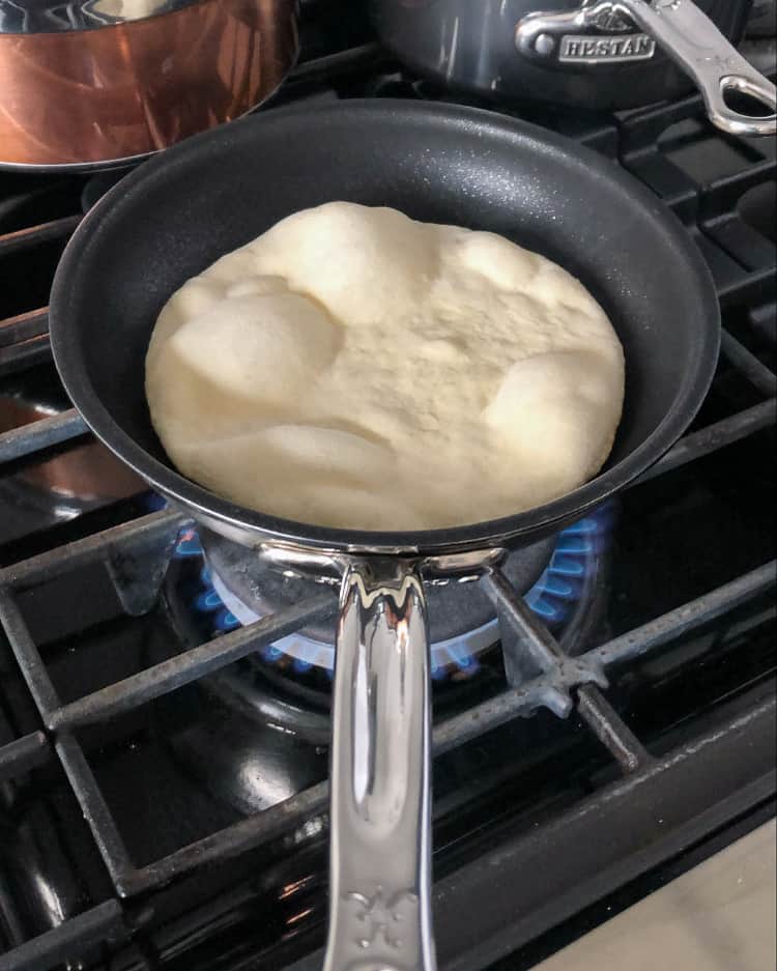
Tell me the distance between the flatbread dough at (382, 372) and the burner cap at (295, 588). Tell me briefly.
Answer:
~8.2 centimeters
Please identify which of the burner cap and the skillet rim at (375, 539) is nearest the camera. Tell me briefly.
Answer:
The skillet rim, I think.
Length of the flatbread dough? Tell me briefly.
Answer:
around 16.6 centimeters
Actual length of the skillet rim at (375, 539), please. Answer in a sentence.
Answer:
It's 20.9 centimeters long.
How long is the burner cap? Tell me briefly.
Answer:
10.9 centimeters or so.
